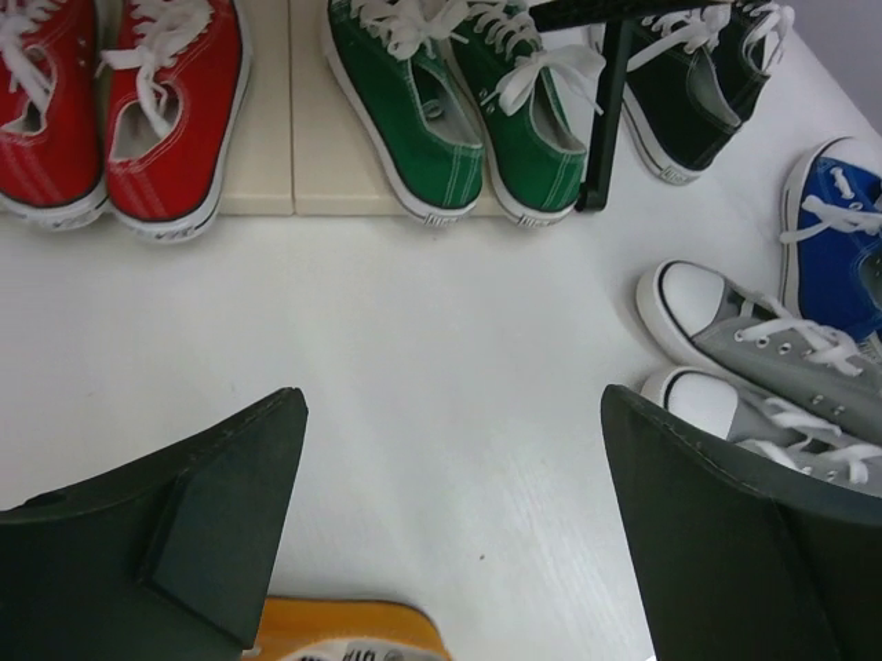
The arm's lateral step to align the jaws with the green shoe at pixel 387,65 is 4.7 centimeters left.
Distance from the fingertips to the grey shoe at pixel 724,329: 33.1 centimeters.
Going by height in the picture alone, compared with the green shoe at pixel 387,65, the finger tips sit lower.
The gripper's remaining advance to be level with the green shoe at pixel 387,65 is 31.0 centimeters.
